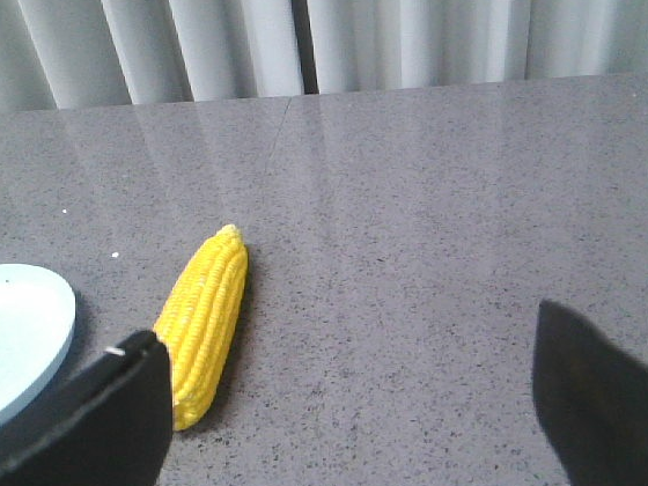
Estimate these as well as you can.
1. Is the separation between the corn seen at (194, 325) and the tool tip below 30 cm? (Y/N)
Y
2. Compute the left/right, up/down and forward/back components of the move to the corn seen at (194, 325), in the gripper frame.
left 9.7 cm, down 11.8 cm, forward 20.6 cm
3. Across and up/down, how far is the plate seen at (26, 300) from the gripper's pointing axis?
left 25.3 cm, down 15.1 cm
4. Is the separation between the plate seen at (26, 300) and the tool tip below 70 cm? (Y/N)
Y
